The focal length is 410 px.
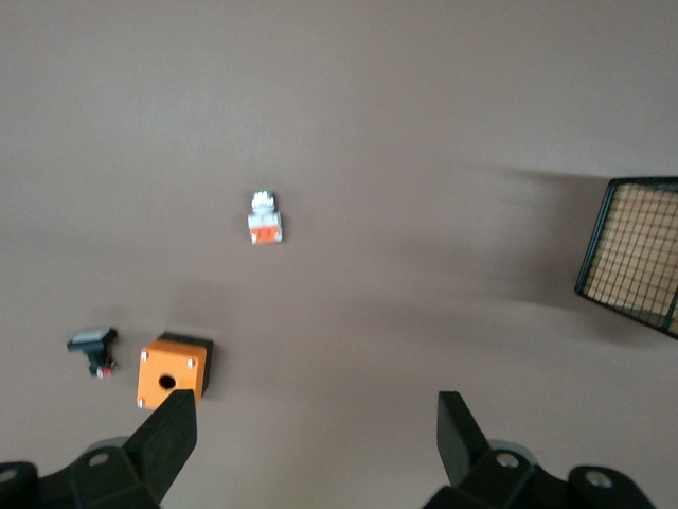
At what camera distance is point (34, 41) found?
0.490 meters

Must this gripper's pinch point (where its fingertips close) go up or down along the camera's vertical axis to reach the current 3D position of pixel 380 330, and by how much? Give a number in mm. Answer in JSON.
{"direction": "down", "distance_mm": 35}

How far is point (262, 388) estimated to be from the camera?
1.904 ft

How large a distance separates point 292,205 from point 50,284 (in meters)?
0.346

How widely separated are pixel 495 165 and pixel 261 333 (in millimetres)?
380

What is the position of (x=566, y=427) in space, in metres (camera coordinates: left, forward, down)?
(-0.326, 0.593, 0.246)

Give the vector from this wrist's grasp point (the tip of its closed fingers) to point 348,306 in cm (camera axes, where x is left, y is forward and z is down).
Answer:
(-1.8, 39.2, 0.3)

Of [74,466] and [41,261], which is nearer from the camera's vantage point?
[74,466]

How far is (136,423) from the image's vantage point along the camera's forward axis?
0.591 metres

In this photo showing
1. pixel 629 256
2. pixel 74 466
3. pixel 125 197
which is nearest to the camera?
pixel 74 466

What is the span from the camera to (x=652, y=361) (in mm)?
573

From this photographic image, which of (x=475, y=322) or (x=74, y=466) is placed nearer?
(x=74, y=466)

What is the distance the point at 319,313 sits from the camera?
558mm

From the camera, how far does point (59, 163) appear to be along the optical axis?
0.518 meters

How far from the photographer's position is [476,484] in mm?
94

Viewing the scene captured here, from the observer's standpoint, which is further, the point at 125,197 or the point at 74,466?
the point at 125,197

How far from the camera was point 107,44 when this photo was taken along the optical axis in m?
0.492

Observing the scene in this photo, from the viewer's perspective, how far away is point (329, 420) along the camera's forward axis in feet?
1.936

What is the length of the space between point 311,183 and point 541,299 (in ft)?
1.136

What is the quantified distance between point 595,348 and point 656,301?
0.546 ft

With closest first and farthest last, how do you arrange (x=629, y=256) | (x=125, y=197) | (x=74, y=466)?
(x=74, y=466) → (x=629, y=256) → (x=125, y=197)

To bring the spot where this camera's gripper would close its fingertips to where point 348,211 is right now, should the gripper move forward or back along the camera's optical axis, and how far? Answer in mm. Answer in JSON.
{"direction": "forward", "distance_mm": 368}

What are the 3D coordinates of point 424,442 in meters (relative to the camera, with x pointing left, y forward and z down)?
(-0.120, 0.597, 0.268)

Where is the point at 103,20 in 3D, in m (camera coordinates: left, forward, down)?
(0.286, 0.487, -0.285)

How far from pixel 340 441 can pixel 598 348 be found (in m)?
0.388

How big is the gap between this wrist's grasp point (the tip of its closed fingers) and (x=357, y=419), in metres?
0.459

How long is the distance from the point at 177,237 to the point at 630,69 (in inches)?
23.94
